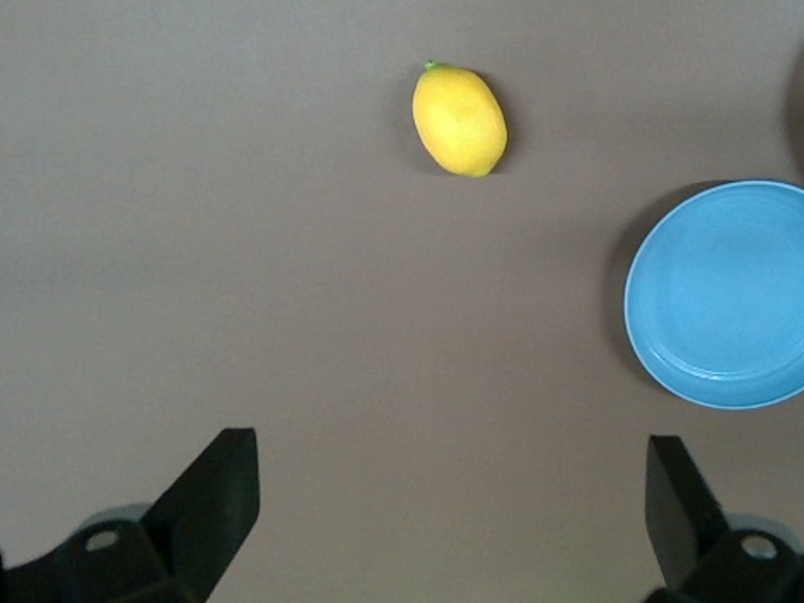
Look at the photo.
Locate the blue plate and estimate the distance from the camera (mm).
[745, 292], 556 millimetres
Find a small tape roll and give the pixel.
Not in the image.
